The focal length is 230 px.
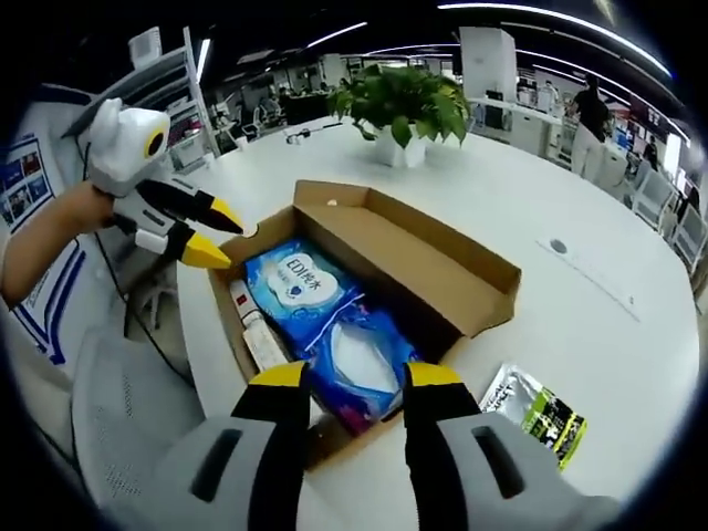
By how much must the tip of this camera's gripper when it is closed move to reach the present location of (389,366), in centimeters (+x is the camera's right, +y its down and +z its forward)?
(1.9, 3.5, 5.6)

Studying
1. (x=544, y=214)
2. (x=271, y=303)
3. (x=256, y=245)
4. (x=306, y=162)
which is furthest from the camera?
(x=306, y=162)

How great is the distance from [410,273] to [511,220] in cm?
30.9

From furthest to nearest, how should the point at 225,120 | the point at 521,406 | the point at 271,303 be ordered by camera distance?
the point at 225,120 → the point at 271,303 → the point at 521,406

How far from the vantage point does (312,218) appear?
0.297 metres

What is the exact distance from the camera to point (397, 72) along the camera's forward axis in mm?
374

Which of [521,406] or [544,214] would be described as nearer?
[521,406]

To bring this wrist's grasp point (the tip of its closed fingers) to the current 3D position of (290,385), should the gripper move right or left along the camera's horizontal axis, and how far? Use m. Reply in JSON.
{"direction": "left", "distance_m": 0.037}

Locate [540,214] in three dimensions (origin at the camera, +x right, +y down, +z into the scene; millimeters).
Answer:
(409, -104, 387)

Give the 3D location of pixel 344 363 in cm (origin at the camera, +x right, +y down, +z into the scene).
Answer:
(-0.9, 9.0, 19.1)

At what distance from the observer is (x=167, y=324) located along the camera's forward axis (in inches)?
46.61

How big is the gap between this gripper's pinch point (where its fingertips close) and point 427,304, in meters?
0.077

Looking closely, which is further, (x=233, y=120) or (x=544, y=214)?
(x=233, y=120)

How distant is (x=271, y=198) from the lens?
0.569 meters

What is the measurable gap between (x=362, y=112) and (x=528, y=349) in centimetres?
56.7

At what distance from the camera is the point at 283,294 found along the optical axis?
0.274 meters

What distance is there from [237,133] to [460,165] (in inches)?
207.47

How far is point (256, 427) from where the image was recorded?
5.5 centimetres

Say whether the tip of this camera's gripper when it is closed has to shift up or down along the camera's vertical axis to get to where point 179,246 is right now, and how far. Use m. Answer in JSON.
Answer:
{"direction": "up", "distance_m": 0.068}

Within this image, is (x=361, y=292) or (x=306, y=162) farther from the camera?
(x=306, y=162)

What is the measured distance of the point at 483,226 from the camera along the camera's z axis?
1.243 ft

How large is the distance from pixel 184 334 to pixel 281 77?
6.747m

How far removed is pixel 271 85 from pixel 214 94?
5.248 feet

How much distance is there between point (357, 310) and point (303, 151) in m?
0.822

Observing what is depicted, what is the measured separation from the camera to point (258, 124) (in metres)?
4.228

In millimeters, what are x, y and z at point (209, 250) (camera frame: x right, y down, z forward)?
(-129, -10, 178)

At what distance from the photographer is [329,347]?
0.201 m
